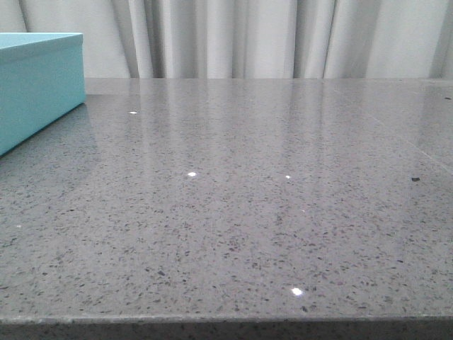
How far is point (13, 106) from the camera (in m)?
0.36
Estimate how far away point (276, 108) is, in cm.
77.0
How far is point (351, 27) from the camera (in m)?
0.72
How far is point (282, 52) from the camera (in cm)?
72.7
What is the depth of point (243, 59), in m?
0.81
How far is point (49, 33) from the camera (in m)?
0.74
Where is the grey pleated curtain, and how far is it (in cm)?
(124, 39), 78.8 cm
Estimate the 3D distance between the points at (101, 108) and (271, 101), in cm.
37.6
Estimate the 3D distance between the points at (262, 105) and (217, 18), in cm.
20.7
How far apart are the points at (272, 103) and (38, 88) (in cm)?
49.1
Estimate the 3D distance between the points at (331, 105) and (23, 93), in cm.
60.7
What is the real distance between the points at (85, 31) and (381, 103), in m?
0.67
